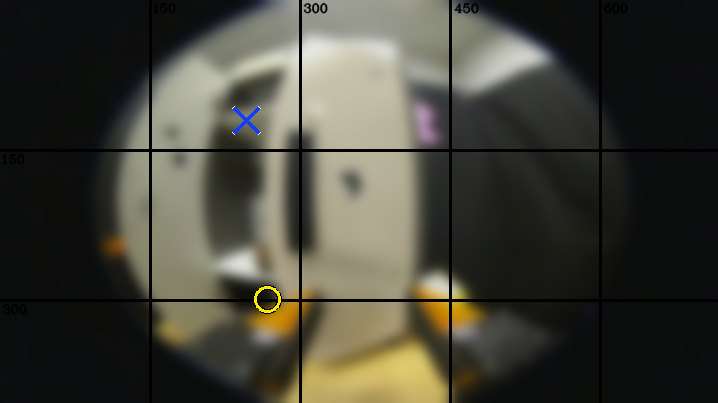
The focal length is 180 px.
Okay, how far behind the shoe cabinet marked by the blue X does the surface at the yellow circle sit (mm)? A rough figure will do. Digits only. 96
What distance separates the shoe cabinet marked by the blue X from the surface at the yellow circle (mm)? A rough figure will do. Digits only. 644
